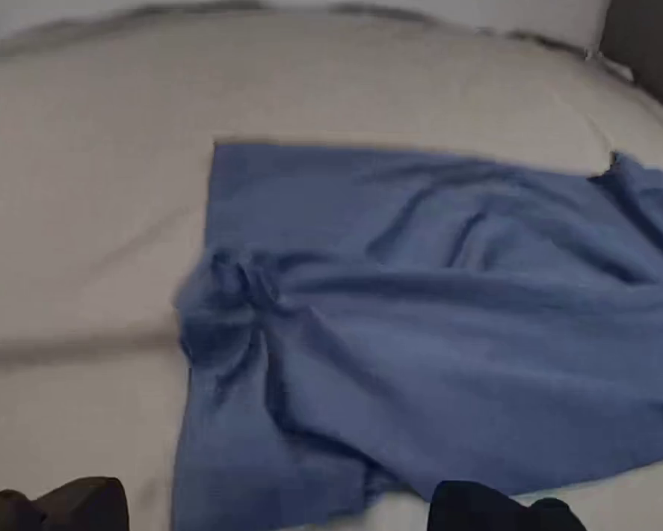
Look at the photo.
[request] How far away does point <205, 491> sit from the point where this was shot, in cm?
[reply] 18 cm
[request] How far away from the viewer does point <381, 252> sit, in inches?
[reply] 13 in
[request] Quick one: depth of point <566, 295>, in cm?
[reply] 29 cm
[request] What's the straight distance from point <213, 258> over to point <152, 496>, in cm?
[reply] 17 cm
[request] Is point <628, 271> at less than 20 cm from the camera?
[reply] No
